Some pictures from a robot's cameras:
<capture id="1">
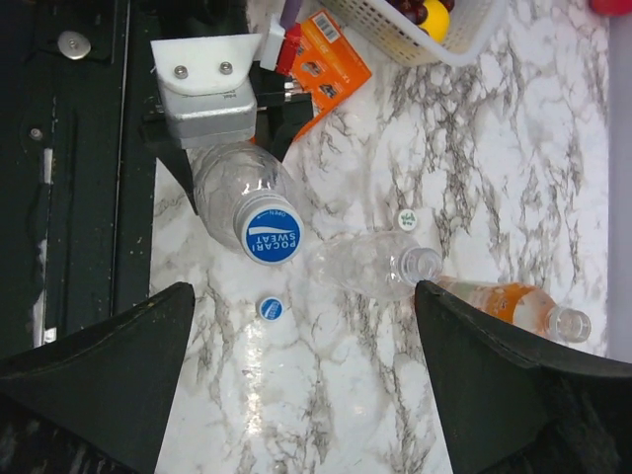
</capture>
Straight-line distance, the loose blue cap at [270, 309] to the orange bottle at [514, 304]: 25.4 cm.
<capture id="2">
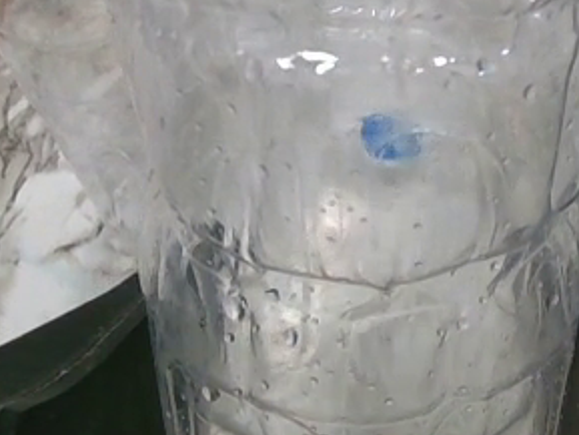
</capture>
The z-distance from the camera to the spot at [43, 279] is 33.5 cm.
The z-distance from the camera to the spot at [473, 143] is 6.9 cm.
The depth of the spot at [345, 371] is 8.0 cm.
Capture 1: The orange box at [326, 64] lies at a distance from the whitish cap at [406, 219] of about 21.8 cm.
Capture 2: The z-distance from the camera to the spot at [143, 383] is 10.3 cm.
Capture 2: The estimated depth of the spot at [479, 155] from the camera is 6.9 cm.
